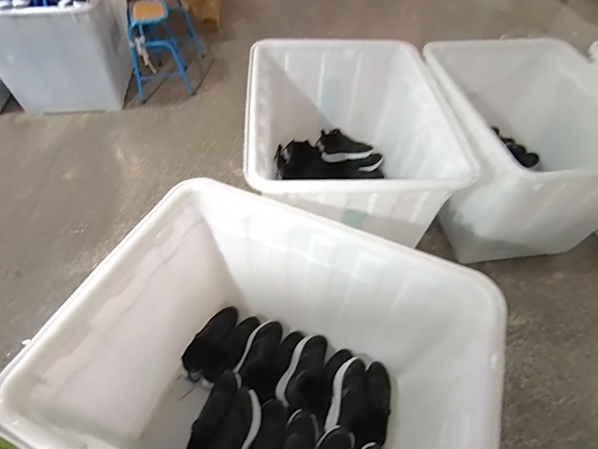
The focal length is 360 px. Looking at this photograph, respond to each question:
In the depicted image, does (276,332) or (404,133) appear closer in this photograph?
(276,332)

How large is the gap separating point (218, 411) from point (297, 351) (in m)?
0.334

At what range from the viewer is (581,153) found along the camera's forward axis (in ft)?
5.932

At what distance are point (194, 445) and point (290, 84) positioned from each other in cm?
161.4

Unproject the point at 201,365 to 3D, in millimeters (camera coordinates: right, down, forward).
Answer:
(-371, 532, 1379)

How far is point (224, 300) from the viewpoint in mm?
1473

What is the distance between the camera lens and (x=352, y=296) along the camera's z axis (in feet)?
3.818

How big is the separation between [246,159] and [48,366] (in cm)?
76.2

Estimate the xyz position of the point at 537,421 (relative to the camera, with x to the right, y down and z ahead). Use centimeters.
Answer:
(86.3, 71.2, 131.4)

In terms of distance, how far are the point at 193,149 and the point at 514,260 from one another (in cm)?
187.6

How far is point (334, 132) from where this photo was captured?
2.003 m

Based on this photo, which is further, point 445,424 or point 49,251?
point 49,251

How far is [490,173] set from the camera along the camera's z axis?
1353 millimetres

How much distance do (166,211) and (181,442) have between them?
753 millimetres

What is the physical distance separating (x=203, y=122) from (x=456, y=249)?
1802 mm

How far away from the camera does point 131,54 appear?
2328mm

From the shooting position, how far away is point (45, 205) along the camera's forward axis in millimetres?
1846

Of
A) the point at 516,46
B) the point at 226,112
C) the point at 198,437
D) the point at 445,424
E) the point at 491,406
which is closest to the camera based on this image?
the point at 491,406

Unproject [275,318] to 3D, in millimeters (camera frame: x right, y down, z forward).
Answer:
(-96, 383, 1482)

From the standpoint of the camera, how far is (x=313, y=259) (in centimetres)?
112.4

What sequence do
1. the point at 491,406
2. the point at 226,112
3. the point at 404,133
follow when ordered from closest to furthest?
the point at 491,406
the point at 404,133
the point at 226,112

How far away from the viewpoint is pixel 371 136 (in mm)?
1985

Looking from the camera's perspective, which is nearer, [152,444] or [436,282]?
[436,282]
